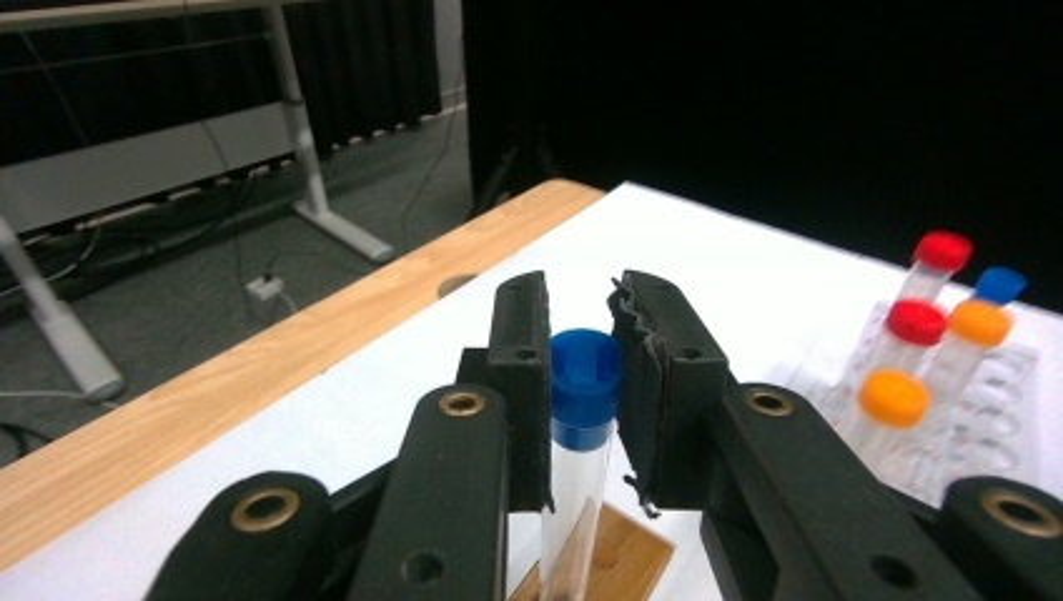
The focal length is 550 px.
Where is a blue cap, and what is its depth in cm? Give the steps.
Pixel: (585, 349)
Endpoints: (586, 331), (586, 449)
Size in pixels = 449 - 331 = 118 px
True size ~ 2.1 cm
Distance from the camera = focal length * true size / size in pixels = 550 * 2.1 / 118 = 9.8 cm
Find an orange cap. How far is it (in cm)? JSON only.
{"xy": [896, 396], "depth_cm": 19.4}
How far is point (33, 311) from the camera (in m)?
1.31
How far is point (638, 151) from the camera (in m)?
1.22
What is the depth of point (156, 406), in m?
0.37
